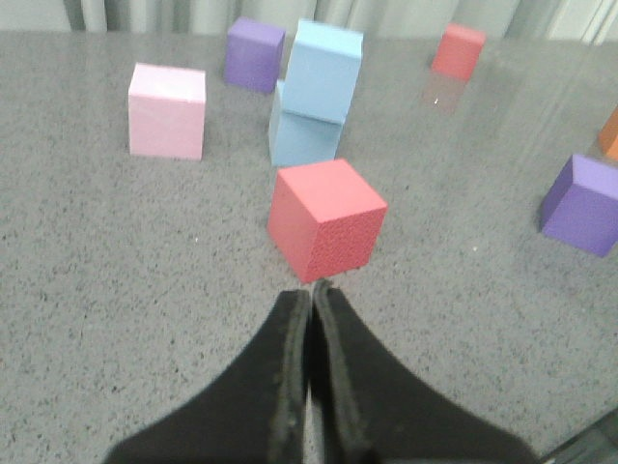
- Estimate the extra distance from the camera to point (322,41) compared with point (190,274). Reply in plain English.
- Estimated 63 mm.
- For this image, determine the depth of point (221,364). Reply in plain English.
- 283 mm from the camera.
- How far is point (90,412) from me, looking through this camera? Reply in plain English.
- Close to 248 mm.
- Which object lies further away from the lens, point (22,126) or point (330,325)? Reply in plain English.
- Farther: point (22,126)
